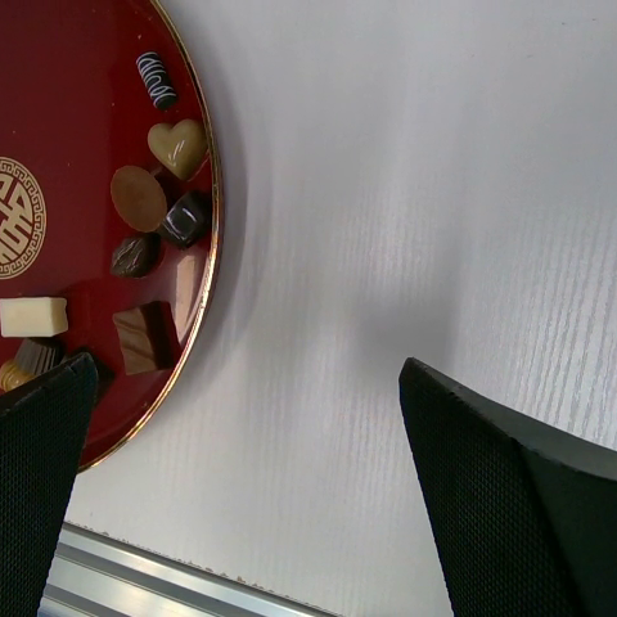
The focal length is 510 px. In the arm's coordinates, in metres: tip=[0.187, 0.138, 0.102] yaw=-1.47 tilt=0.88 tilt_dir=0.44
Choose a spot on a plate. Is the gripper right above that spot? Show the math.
Plate: pixel (75, 77)
Where the gripper would land: (322, 336)
Gap right in the image ~ -0.132 m
Gap up in the image ~ 0.132 m
Image right, in the arm's axes = (cos(yaw), sin(yaw)) = (cos(-1.47), sin(-1.47)) = (0.101, -0.995)
Image up, in the arm's axes = (-sin(yaw), cos(yaw)) = (0.995, 0.101)
Move = gap right * image right + gap up * image up = -0.132 * (0.101, -0.995) + 0.132 * (0.995, 0.101) = (0.118, 0.145) m
Target = tip + move = (0.187, 0.138) + (0.118, 0.145) = (0.305, 0.283) m
Length of the move = sqrt(0.118**2 + 0.145**2) = 0.187 m
Lined up (within 0.02 m)? 0.187 >= 0.02, so no
